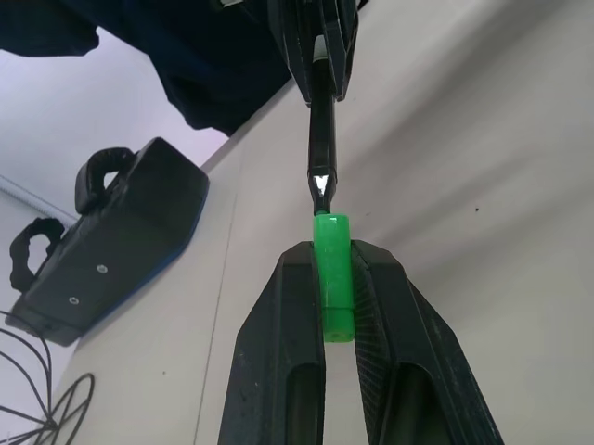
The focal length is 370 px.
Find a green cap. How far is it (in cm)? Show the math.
Pixel: (332, 273)
Opposite edges: (330, 213), (337, 342)
Size in pixels = √((337 - 330)² + (342 - 213)²) = 129 px
Real size ≈ 3.3 cm
Depth = focal length × real size / size in pixels = 370 × 3.3 / 129 = 9.5 cm
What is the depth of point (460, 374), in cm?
6.0
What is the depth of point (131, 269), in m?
0.517
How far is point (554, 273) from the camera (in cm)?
14.2
